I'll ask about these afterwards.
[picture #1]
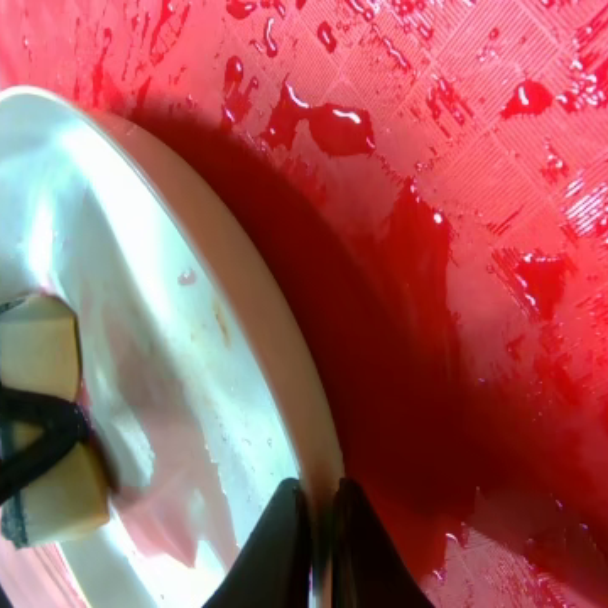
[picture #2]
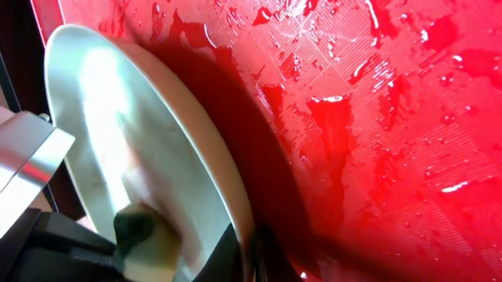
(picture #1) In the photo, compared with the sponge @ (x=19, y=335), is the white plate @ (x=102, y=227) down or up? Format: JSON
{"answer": "up"}

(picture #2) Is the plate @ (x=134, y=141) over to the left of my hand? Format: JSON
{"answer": true}

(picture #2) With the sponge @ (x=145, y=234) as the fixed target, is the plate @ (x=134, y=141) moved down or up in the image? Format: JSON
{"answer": "down"}

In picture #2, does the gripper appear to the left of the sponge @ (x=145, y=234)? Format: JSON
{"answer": false}

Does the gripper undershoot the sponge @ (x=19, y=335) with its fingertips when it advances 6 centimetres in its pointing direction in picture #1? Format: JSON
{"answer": true}

